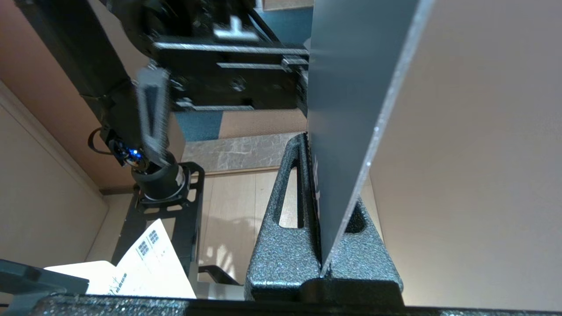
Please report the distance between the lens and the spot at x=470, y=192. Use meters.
That's 0.457 m.

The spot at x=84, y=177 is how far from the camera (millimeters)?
Somewhere near 1197 mm.

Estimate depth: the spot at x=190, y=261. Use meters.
Roughly 0.491 m.

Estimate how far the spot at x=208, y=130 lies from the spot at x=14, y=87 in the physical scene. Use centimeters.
roughly 78.9 cm

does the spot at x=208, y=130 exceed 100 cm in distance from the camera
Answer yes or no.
Yes

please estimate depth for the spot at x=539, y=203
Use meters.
0.319 m or so.

